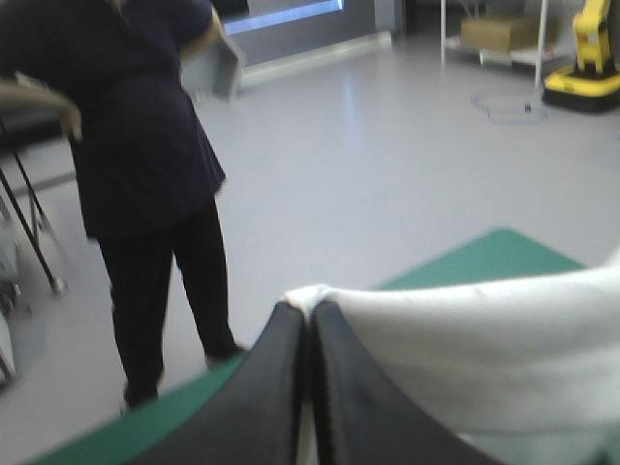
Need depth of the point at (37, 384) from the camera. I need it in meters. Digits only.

1.935

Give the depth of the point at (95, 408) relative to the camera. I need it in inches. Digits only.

70.4

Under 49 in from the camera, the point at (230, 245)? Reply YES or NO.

NO

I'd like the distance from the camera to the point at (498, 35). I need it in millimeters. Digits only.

3997

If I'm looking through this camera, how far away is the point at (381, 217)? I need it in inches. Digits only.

102.0

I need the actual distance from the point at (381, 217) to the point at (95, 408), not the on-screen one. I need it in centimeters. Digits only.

158.9

